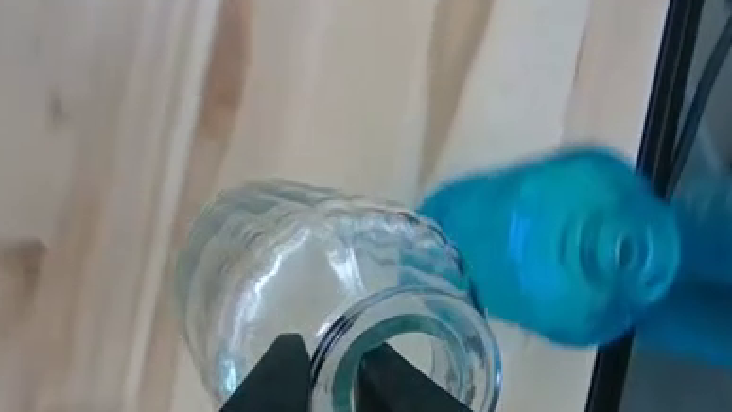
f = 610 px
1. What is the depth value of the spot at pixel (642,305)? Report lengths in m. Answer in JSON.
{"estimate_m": 0.212}
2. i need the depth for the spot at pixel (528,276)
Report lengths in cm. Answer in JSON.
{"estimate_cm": 21.1}
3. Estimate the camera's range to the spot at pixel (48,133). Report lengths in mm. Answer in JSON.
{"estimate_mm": 214}
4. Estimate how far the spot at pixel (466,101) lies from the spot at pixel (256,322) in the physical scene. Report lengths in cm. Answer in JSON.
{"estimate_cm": 20.7}
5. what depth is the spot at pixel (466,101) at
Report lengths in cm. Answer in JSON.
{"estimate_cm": 29.6}
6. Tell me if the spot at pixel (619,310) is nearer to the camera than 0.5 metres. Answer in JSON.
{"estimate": true}
